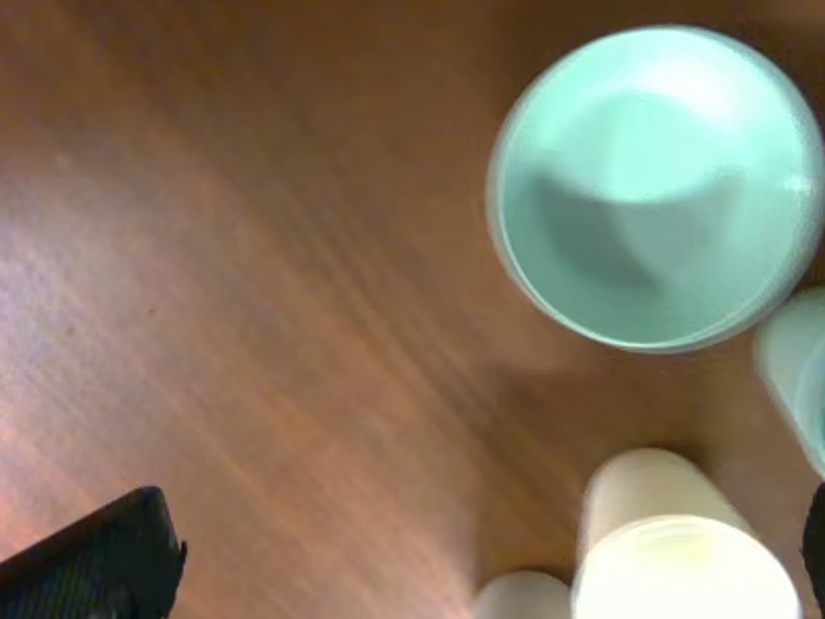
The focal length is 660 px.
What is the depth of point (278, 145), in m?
0.301
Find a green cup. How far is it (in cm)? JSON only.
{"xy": [656, 174], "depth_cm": 28.9}
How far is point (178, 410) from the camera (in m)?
0.328
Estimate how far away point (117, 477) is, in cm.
33.7
